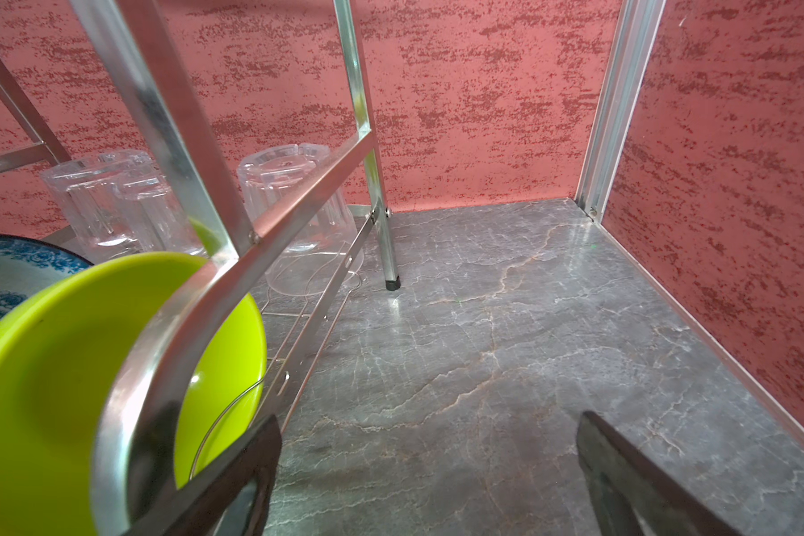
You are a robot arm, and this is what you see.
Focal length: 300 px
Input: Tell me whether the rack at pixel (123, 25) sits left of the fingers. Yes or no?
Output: Yes
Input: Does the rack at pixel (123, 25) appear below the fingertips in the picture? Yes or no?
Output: No
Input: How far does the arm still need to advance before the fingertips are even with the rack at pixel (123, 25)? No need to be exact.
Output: 2 cm
